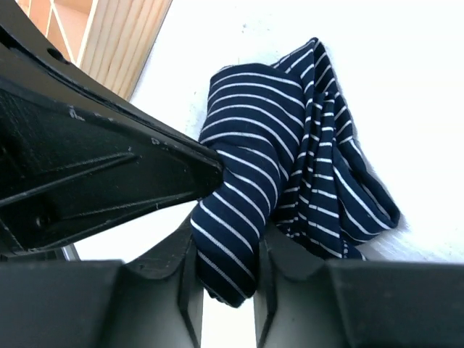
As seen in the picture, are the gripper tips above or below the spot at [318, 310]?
above
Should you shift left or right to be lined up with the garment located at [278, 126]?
right
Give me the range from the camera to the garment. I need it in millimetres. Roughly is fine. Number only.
121
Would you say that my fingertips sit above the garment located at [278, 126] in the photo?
no
